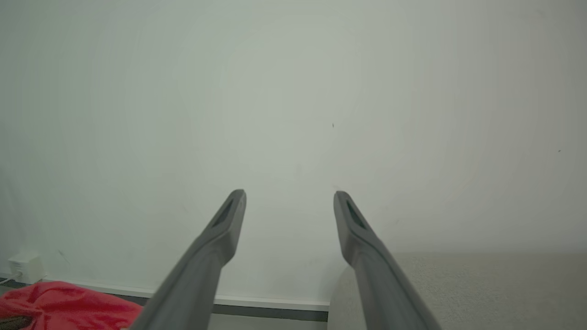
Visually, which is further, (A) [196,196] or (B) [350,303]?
(A) [196,196]

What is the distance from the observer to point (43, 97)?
574mm

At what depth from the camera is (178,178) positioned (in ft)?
1.979

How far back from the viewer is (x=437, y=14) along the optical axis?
439 millimetres

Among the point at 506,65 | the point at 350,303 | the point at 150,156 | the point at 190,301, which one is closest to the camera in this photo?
the point at 190,301

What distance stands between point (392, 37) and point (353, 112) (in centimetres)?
17.0

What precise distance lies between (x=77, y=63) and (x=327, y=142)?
0.662m

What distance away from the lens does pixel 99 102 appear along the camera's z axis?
1.852ft

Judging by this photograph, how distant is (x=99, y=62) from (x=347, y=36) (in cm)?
60.0

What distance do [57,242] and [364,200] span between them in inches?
38.45

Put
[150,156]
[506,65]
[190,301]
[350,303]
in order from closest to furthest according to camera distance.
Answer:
[190,301] → [350,303] → [506,65] → [150,156]

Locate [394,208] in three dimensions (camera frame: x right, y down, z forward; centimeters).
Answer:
(27.0, 6.4, 57.2)

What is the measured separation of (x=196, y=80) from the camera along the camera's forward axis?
528 millimetres

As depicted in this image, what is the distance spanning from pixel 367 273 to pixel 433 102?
0.558 metres

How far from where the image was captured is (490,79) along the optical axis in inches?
18.19

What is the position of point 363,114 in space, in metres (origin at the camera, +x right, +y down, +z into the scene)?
(0.171, -0.161, 0.514)

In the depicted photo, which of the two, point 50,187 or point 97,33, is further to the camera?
point 50,187

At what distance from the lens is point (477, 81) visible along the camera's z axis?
0.467 m

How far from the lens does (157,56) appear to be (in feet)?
1.704

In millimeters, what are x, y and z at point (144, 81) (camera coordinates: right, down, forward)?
(-358, -252, 539)

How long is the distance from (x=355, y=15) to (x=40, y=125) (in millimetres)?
874

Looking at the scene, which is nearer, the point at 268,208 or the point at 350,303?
the point at 350,303

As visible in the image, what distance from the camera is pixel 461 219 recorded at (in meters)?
0.561
